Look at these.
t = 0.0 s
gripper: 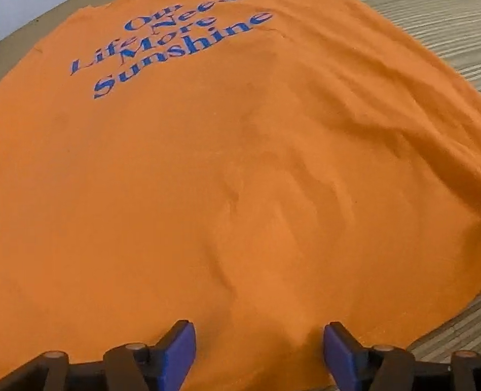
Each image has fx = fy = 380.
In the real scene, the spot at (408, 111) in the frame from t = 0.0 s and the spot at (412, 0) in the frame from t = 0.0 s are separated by 19.6 centimeters, point to point.
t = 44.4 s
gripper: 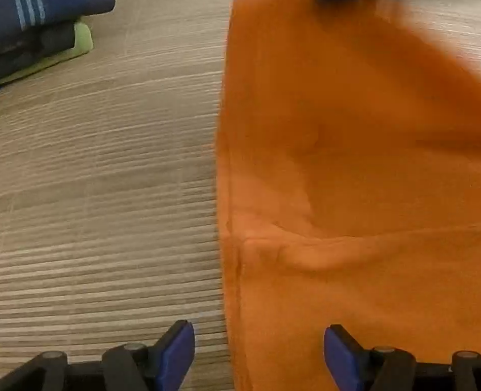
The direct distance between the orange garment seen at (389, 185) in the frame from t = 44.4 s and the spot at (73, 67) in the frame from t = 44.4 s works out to 31.2 centimeters.
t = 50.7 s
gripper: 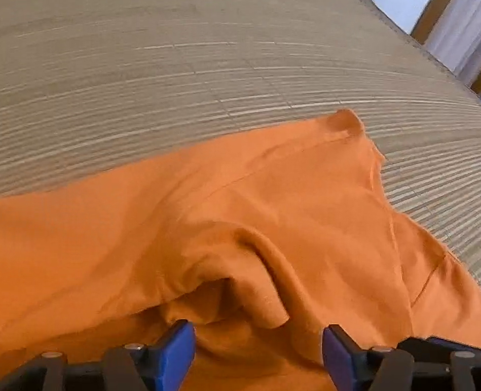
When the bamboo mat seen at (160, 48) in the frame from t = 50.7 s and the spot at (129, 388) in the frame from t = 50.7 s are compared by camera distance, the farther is the bamboo mat seen at (160, 48) in the frame from t = 50.7 s.
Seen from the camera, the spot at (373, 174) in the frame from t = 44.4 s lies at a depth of 23.1 centimeters.
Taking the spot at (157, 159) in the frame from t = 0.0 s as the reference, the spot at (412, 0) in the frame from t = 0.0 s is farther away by 7.7 centimeters.
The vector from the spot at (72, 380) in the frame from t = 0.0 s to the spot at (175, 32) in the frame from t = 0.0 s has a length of 35.5 centimeters.
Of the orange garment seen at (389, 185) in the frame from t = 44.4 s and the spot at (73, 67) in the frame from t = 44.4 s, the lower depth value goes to the orange garment seen at (389, 185) in the frame from t = 44.4 s.
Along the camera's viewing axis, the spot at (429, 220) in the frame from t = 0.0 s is 17.8 centimeters out.
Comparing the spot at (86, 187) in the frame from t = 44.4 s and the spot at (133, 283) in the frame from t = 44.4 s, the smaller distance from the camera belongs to the spot at (133, 283) in the frame from t = 44.4 s.
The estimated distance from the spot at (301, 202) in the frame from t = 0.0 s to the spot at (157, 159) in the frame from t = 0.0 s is 10.4 centimeters.
